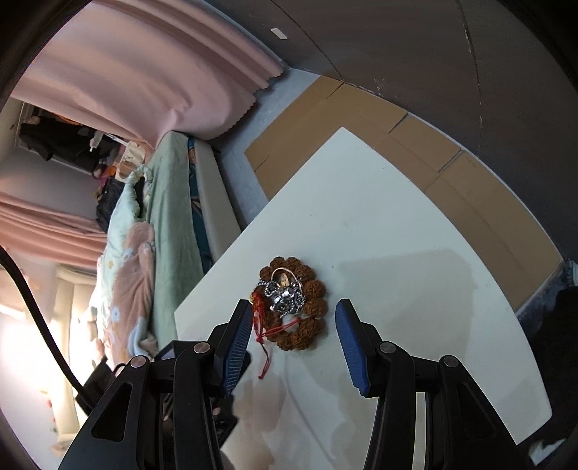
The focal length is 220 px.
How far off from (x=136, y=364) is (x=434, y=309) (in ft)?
0.59

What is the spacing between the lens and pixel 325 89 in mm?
936

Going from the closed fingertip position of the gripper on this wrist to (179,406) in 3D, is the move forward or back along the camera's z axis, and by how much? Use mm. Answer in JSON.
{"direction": "back", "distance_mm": 83}

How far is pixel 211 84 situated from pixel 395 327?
1482 mm

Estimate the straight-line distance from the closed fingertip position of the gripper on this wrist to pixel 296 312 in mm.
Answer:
73

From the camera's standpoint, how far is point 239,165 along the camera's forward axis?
124.4 cm

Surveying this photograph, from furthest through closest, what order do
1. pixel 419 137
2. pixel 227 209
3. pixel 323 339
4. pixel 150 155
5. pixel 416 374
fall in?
pixel 150 155, pixel 227 209, pixel 419 137, pixel 323 339, pixel 416 374

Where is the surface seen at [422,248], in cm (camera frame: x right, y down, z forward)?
(10.0, 0.0, 15.1)

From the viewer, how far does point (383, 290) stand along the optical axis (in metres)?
0.17

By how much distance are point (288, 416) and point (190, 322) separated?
239mm

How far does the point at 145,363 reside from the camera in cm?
6.3

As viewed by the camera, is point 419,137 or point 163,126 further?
point 163,126

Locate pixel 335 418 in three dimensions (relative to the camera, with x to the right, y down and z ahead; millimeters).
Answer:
(39, 154, 157)

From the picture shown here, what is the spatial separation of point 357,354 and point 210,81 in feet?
4.90

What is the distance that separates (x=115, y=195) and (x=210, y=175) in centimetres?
111.2

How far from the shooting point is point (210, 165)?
1.12 metres

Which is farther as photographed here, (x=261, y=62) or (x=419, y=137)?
(x=261, y=62)

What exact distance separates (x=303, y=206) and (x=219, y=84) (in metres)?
1.32

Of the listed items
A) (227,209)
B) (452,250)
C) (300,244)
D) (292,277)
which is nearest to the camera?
(452,250)

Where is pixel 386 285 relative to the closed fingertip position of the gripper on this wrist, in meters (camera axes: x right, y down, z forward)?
(0.074, -0.007, 0.035)

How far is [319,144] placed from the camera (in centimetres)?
86.7

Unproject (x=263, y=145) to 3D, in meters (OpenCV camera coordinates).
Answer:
(-0.160, -0.568, 1.135)

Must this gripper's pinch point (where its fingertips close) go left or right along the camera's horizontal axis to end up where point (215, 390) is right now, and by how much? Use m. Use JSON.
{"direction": "left", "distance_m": 0.028}

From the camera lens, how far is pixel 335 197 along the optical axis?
0.706ft

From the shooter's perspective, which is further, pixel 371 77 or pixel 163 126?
pixel 163 126

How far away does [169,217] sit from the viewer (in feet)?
2.00

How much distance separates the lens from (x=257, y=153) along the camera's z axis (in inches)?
45.27
